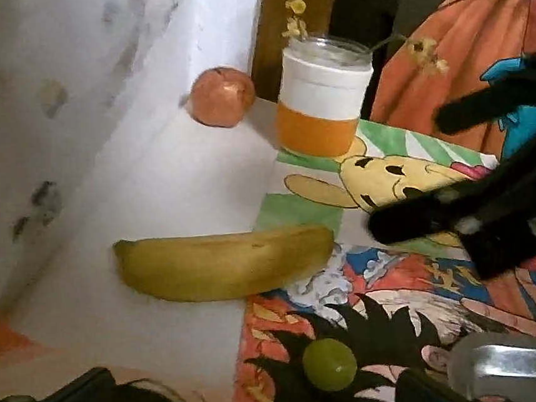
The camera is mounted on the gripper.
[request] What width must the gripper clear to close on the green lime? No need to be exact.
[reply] 3 cm
